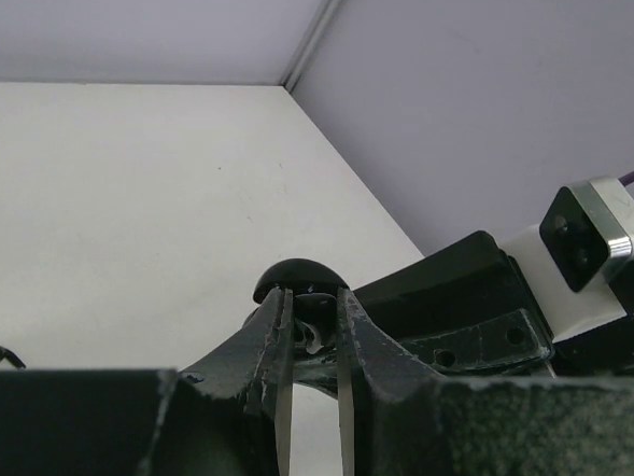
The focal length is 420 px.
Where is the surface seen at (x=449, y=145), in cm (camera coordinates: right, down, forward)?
(22.9, -15.9, 73.4)

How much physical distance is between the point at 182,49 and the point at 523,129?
553 millimetres

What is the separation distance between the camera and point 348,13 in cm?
79.9

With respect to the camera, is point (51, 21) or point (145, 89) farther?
point (145, 89)

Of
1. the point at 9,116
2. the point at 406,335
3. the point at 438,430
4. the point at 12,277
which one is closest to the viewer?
the point at 438,430

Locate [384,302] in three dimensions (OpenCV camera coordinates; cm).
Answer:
(3.5, 3.3, 21.7)

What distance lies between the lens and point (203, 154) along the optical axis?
0.632 m

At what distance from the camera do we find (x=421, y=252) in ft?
2.510

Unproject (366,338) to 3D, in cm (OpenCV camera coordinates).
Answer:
(1.1, 2.3, 9.7)

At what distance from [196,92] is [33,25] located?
0.813ft

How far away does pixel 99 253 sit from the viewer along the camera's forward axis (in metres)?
0.453

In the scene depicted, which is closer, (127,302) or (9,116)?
(127,302)

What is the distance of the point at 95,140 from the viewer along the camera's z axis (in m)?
0.545

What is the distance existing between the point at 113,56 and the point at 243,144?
0.735 ft

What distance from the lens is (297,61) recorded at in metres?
0.878

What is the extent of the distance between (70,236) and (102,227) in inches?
1.37

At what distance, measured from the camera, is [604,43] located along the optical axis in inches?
22.31

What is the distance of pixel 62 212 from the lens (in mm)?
460

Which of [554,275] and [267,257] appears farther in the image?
[267,257]

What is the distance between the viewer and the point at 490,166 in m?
0.698

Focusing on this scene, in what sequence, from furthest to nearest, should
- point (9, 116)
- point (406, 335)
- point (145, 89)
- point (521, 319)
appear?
point (145, 89), point (9, 116), point (406, 335), point (521, 319)

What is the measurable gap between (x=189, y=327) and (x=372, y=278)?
0.302m

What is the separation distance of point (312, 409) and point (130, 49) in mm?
564
